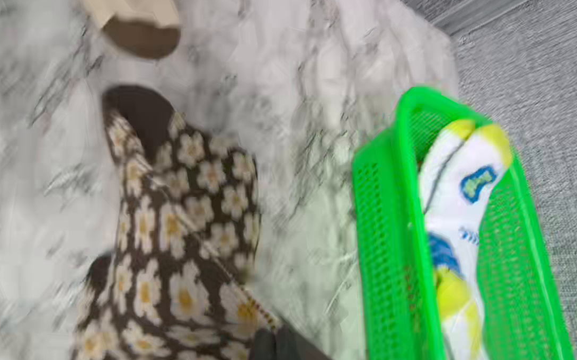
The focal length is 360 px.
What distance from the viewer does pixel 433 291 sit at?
29.0cm

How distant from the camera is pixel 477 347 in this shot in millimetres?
374

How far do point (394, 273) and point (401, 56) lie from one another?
36.5 cm

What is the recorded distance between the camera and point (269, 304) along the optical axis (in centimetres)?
30.8

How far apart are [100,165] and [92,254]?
56mm

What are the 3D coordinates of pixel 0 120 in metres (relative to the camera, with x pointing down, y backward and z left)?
(-0.035, -0.212, 0.179)

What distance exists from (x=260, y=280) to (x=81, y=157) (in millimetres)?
165

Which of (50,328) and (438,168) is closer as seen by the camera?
(50,328)

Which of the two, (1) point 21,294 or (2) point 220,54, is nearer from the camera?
(1) point 21,294

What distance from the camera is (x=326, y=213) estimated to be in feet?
1.232

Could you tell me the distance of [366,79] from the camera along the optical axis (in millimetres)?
488

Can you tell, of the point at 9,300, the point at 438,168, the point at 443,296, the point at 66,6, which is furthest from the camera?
the point at 438,168

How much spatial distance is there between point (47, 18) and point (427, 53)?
58.1 centimetres

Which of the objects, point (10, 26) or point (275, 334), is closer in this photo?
point (275, 334)

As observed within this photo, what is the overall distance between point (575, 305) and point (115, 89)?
65.9 centimetres

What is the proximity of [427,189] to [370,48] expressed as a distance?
8.71 inches

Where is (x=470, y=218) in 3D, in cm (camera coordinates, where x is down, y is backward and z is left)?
(3.9, -41.3, -20.3)

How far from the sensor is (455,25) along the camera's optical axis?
2.355 ft

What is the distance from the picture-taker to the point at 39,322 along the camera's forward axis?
207 millimetres

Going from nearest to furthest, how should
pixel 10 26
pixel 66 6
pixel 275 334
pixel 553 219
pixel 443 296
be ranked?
pixel 275 334 → pixel 10 26 → pixel 66 6 → pixel 443 296 → pixel 553 219

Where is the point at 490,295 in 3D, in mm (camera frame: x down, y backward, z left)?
(134, -473, -254)

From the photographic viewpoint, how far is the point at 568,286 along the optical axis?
0.556 m

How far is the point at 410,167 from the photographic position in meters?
0.318
